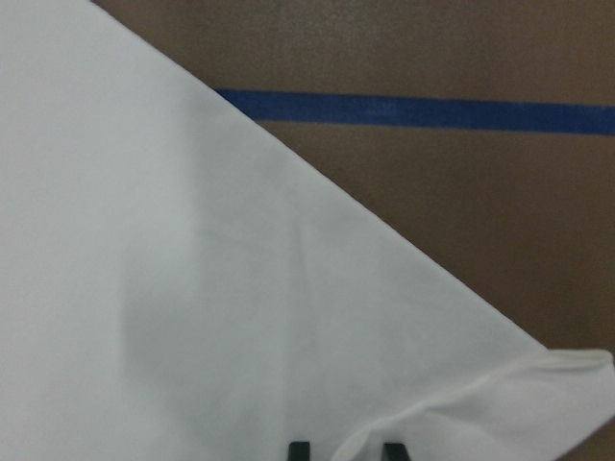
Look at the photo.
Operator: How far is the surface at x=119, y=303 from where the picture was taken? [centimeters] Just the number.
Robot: 15.3
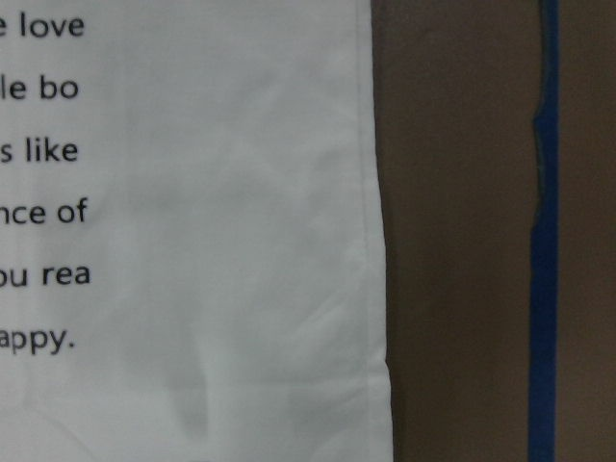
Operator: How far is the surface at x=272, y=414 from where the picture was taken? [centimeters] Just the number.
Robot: 16.3
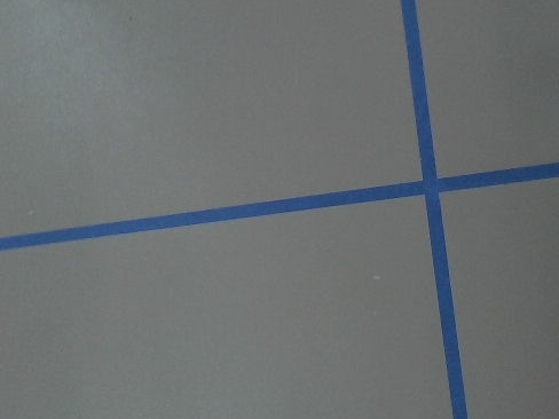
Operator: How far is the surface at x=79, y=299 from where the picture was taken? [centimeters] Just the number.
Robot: 41.8
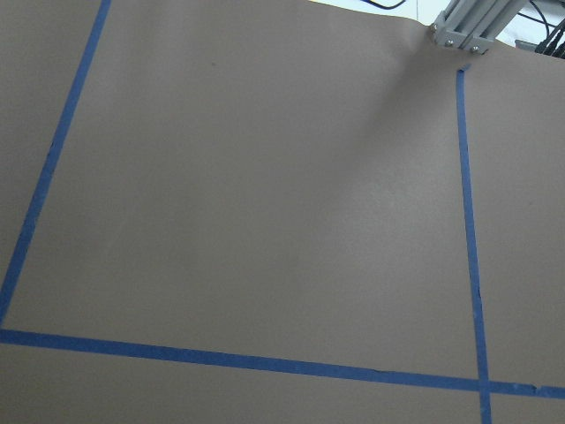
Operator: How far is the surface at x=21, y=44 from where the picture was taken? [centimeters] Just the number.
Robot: 38.9
